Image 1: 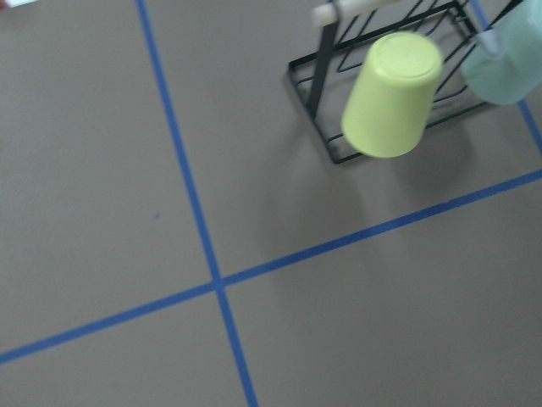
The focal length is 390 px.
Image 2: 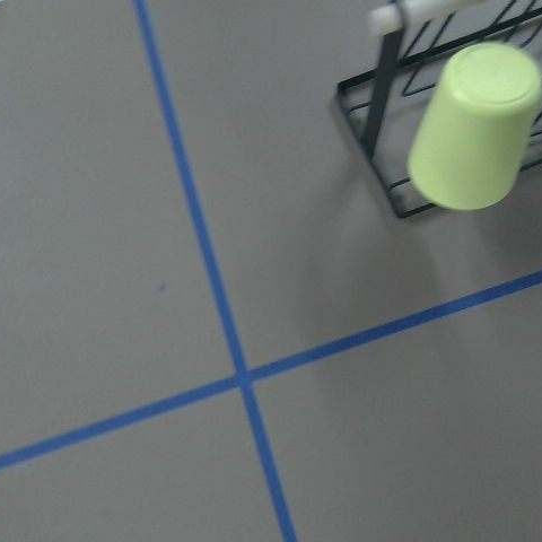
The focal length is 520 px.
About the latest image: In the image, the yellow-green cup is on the right.
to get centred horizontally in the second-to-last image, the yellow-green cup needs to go left.
